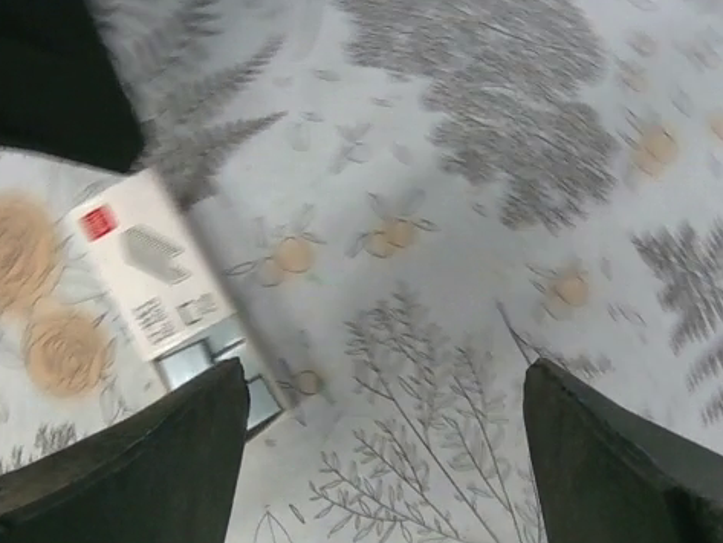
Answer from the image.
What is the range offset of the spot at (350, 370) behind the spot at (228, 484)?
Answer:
8.8 centimetres.
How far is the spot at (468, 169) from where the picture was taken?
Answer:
22.8 centimetres.
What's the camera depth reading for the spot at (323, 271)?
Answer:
22.5 centimetres.
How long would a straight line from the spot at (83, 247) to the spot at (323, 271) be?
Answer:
8.2 centimetres.
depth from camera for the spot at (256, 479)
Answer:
21.7 centimetres.
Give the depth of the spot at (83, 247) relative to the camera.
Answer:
22.8 centimetres.
